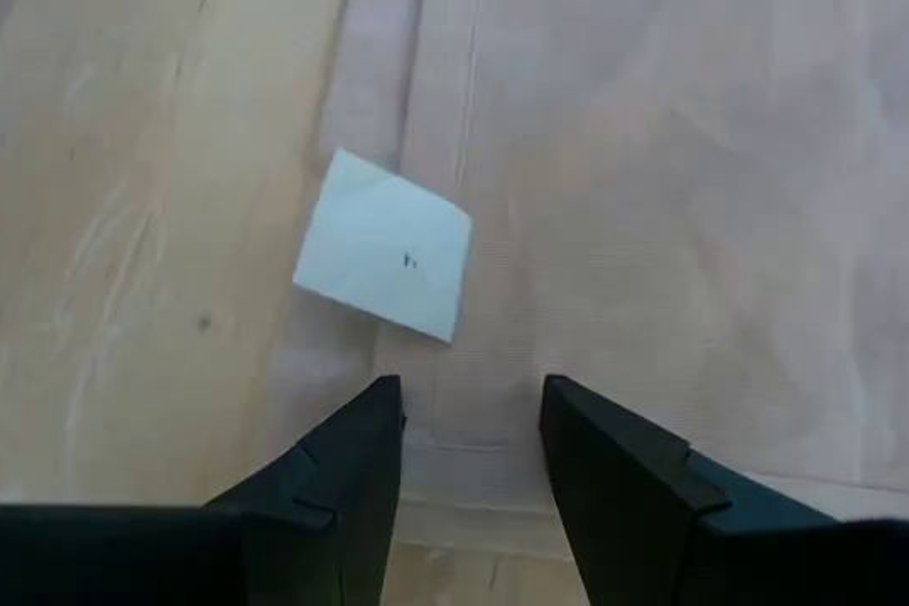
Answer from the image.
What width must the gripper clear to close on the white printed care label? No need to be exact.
around 3 centimeters
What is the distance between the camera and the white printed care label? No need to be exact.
around 12 centimeters
